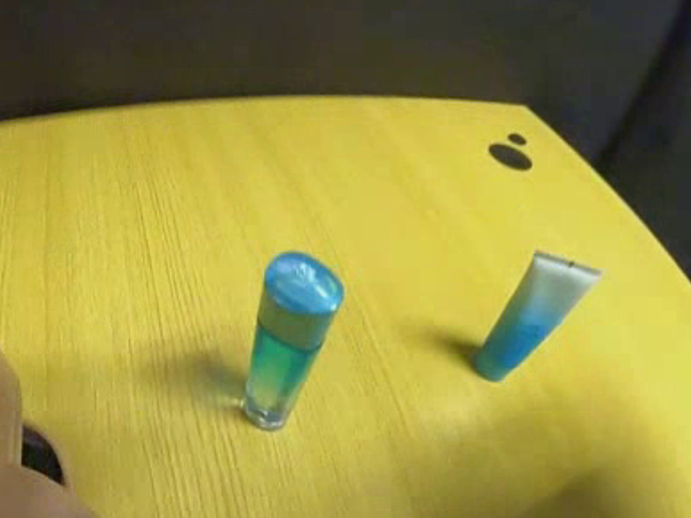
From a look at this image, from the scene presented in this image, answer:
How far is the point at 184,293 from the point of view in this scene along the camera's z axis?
0.431 meters

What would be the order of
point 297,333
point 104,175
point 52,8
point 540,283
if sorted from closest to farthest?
point 297,333
point 540,283
point 52,8
point 104,175

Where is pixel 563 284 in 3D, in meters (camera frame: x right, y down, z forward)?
(0.141, 0.013, 0.352)

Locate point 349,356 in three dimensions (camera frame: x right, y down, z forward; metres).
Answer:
(0.004, 0.080, 0.422)

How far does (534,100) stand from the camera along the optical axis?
2.541ft

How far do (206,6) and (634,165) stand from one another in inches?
29.96

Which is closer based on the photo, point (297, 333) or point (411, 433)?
point (297, 333)

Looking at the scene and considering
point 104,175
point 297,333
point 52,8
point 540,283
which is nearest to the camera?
point 297,333

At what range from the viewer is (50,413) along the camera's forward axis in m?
0.328

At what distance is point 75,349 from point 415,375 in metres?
0.250

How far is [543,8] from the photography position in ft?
2.046

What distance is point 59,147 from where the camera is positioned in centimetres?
53.9

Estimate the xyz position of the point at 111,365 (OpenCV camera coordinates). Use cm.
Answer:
(-16.0, 8.2, 36.9)

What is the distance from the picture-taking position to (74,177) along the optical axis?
1.671 ft

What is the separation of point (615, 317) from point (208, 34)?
50.0 cm

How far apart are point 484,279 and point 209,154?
11.82 inches

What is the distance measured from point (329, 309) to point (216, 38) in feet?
1.326

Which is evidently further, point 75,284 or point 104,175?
point 104,175

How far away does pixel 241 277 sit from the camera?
0.457 metres

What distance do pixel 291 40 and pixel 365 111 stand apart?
0.161 meters

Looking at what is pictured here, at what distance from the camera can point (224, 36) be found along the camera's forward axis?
1.756 feet

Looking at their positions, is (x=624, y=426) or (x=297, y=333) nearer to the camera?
(x=297, y=333)

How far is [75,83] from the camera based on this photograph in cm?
52.8
